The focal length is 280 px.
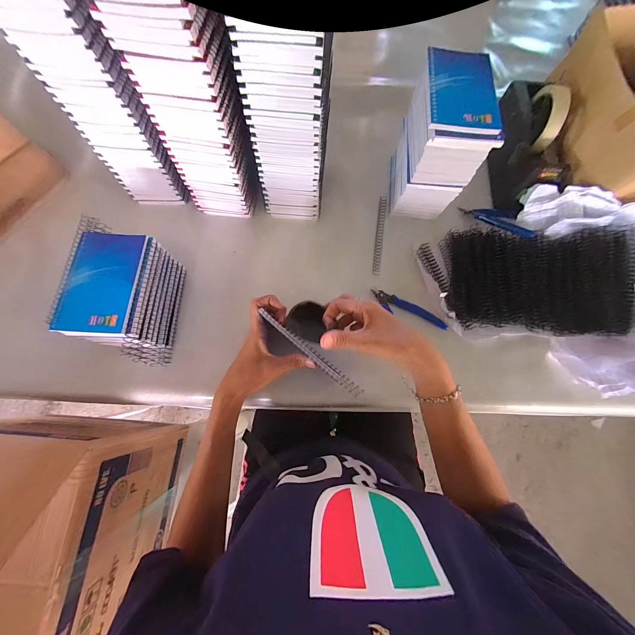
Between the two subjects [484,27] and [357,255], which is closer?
[357,255]

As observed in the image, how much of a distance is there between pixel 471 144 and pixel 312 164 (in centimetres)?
19.8

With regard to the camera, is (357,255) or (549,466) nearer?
(357,255)

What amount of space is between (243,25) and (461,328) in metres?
0.439

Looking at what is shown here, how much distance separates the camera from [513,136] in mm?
465

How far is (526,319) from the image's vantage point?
42.6 centimetres

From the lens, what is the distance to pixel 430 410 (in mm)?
337

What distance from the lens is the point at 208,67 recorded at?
0.270 meters

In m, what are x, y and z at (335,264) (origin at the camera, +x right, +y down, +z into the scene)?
(0.030, -0.090, 0.473)

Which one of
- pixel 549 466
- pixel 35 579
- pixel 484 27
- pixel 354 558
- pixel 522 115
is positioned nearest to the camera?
pixel 354 558

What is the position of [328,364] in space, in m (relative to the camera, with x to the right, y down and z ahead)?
(0.014, 0.055, 0.331)

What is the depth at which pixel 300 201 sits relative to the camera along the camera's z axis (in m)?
0.454

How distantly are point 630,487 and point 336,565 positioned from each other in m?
1.476

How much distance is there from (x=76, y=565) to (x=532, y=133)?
85.9 cm

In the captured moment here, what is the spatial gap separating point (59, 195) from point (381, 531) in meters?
0.665

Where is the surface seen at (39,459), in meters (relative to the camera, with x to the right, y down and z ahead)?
(-0.329, 0.167, 0.331)

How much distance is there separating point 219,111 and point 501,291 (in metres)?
0.451

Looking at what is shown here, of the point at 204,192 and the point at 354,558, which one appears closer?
the point at 354,558

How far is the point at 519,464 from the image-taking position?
112.2cm

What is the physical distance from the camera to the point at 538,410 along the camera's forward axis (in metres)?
0.393

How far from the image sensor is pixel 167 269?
39.9 cm

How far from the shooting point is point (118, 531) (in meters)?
0.392

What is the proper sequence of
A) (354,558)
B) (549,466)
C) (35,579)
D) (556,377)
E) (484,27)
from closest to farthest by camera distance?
1. (354,558)
2. (35,579)
3. (556,377)
4. (484,27)
5. (549,466)
